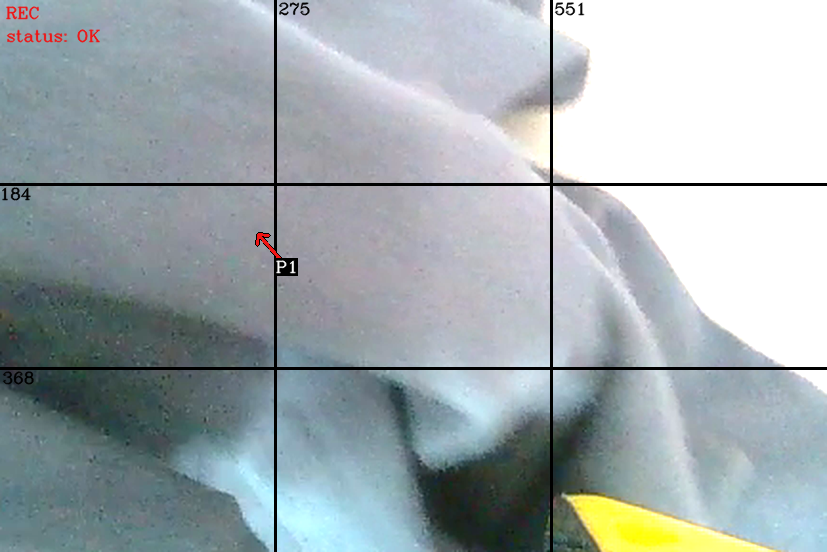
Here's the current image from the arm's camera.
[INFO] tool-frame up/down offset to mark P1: Up 4.3cm
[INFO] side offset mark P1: Left 1.3cm
